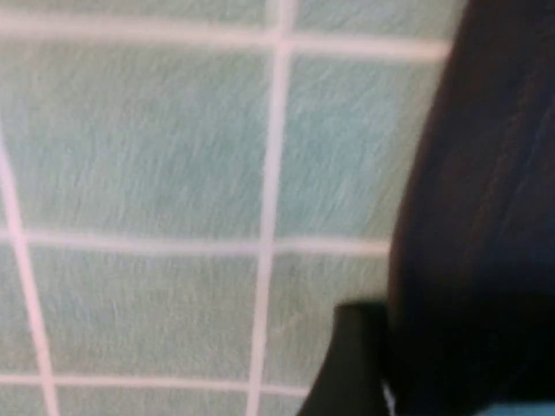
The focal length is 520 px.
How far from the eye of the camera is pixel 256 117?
0.310 feet

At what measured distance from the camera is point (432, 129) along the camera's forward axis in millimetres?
94

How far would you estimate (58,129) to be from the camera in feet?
0.308

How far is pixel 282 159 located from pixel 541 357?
0.231 ft

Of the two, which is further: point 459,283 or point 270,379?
point 270,379

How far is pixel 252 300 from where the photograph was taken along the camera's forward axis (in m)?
0.115

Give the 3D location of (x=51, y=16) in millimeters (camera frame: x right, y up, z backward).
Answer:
(-36, 30, -85)

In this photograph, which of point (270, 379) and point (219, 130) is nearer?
point (219, 130)

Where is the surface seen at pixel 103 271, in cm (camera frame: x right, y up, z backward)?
(-3.6, -1.3, -10.9)

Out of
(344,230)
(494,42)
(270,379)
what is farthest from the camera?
(270,379)

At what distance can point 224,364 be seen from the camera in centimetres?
12.5

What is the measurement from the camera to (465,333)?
0.109 metres

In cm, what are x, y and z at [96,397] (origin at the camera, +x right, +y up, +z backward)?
(-4.4, -4.6, -12.8)

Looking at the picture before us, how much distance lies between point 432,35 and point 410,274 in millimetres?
46

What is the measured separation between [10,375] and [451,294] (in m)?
0.101

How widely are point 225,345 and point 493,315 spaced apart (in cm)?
5.9

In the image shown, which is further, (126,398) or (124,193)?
(126,398)

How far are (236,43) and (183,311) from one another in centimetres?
6.0

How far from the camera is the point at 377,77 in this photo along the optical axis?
92 millimetres

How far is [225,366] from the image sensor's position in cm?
12.5

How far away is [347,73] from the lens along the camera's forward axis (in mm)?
91

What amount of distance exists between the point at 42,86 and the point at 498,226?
8.6 cm

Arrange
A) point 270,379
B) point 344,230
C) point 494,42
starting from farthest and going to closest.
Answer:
point 270,379 > point 344,230 > point 494,42
